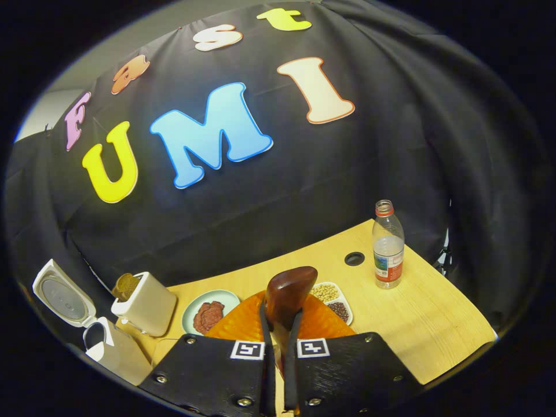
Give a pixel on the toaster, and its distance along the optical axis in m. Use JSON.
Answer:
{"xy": [146, 304], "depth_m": 0.362}

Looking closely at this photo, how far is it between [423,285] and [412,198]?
403mm

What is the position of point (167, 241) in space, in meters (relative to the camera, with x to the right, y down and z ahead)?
(-0.419, 0.138, 0.604)

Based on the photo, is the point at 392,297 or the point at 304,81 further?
the point at 304,81

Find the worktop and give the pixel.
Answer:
(427, 313)

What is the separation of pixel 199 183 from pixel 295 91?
46.2 centimetres

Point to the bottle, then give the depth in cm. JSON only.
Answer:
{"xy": [388, 245], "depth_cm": 27.0}

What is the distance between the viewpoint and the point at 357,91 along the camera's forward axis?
0.48m

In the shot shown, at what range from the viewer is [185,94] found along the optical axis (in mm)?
464

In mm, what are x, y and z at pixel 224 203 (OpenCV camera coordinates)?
(-172, -18, 581)

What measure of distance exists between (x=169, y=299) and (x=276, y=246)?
0.44m

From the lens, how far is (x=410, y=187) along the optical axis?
1.776 ft

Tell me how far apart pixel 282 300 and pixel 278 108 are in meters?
0.58

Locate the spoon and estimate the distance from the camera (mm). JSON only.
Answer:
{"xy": [289, 292], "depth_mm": 91}

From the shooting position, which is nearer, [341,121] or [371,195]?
[341,121]

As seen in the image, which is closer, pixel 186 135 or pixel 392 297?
pixel 392 297

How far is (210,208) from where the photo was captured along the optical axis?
22.98 inches

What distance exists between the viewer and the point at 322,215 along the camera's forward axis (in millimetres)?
617

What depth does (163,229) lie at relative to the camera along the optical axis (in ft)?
1.93

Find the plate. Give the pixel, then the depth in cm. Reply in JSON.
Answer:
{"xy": [193, 306], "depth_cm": 45.3}

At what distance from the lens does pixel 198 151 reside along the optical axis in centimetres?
52.7

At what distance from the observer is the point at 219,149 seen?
1.743 ft
